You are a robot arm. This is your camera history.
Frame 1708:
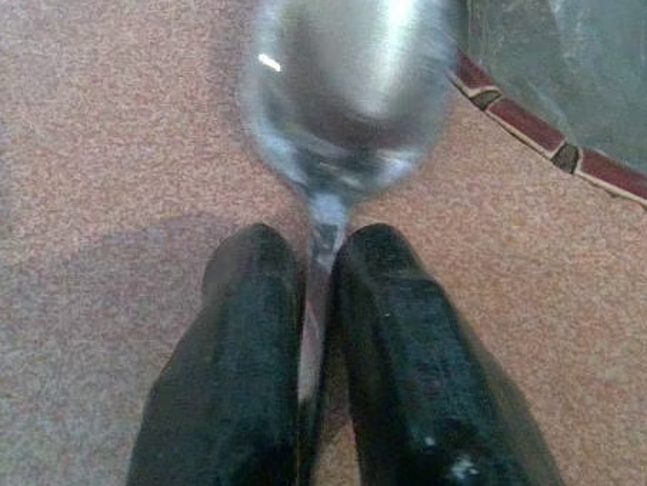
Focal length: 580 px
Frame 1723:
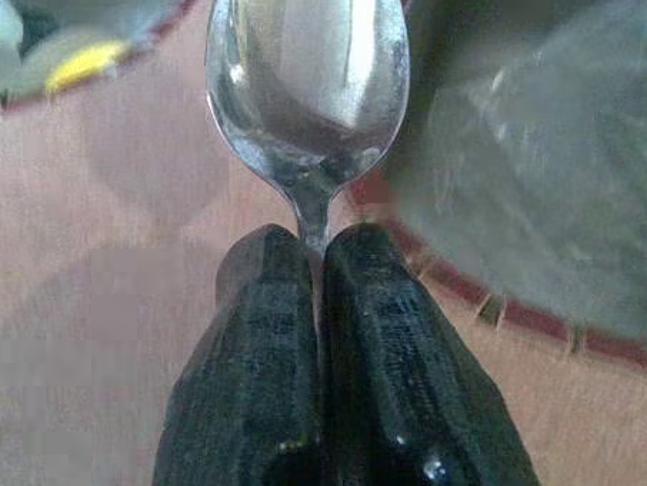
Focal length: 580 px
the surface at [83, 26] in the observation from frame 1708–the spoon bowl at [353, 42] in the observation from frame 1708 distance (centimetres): 6
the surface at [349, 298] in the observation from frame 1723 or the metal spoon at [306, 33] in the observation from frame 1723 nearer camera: surface at [349, 298] in the observation from frame 1723
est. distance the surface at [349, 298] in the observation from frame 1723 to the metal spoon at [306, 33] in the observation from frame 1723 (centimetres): 6
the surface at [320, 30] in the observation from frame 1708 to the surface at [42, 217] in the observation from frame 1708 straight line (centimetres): 6
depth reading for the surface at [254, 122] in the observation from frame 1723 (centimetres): 11
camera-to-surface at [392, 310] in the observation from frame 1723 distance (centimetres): 7
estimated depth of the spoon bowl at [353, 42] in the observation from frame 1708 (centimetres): 11
